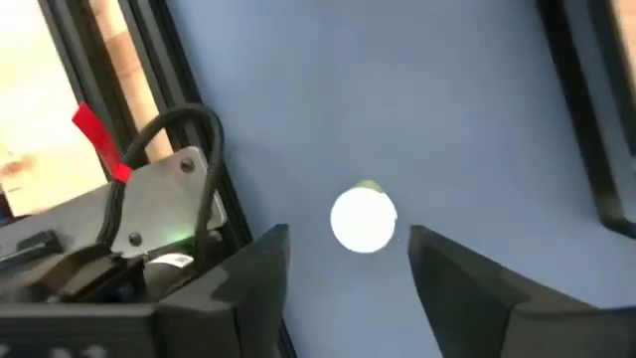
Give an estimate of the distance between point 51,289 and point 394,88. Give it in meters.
0.198 m
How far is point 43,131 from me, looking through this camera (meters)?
0.263 m
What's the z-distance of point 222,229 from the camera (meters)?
0.232 m
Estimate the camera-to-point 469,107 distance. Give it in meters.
0.205 m
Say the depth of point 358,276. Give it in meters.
0.233 m
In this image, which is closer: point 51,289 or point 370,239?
point 51,289
